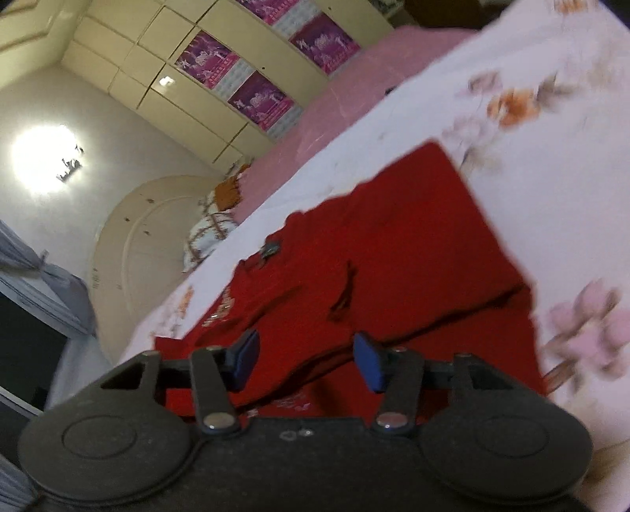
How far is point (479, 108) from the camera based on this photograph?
0.22 m

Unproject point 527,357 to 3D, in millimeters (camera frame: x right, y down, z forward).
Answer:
(106, 42, 112)

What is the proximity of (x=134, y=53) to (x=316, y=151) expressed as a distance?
2.22m

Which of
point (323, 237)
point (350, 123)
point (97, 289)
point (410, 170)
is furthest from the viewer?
point (97, 289)

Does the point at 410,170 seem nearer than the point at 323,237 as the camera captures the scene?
Yes

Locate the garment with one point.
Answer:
[373, 268]

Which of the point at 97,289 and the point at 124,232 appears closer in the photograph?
the point at 97,289

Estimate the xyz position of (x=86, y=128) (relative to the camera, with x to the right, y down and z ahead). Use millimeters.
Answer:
(-1775, -1125, 1615)

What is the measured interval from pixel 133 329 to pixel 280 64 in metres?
2.24

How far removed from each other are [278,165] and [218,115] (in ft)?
3.96

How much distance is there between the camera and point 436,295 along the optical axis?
0.521 feet

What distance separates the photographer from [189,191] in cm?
214.3

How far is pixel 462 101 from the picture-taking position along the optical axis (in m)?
0.24

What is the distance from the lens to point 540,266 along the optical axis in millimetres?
128

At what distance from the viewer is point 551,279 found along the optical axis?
4.73 inches

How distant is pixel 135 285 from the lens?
1.43 m

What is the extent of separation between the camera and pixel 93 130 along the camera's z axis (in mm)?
1677

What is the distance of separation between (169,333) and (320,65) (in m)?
2.40
